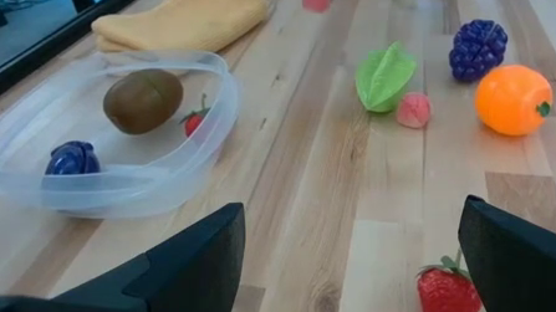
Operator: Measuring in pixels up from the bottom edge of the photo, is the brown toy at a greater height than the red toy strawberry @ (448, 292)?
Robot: yes
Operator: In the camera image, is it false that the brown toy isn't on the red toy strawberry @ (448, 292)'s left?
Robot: yes
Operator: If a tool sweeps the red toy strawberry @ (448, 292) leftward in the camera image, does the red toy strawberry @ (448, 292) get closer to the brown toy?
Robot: yes
